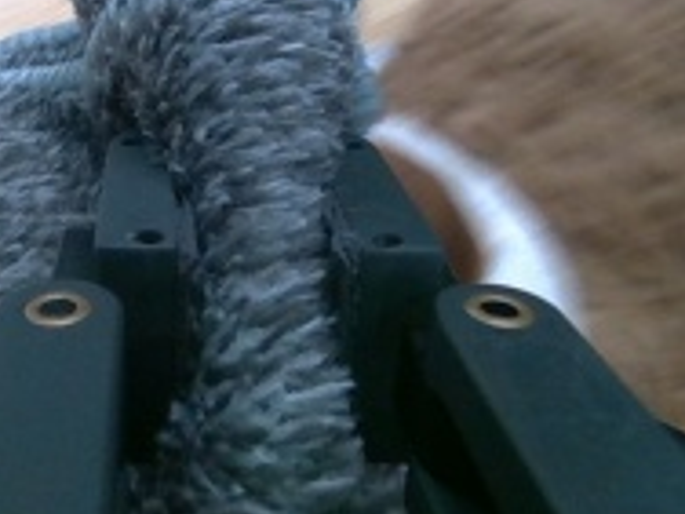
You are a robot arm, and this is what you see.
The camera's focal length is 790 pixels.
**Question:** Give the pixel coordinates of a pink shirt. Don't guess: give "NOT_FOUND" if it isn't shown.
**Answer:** NOT_FOUND

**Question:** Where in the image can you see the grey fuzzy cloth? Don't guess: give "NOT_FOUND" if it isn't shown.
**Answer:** (216,96)

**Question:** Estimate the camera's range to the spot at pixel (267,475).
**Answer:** 0.083 m.

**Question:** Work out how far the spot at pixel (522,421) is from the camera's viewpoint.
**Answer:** 0.067 m.

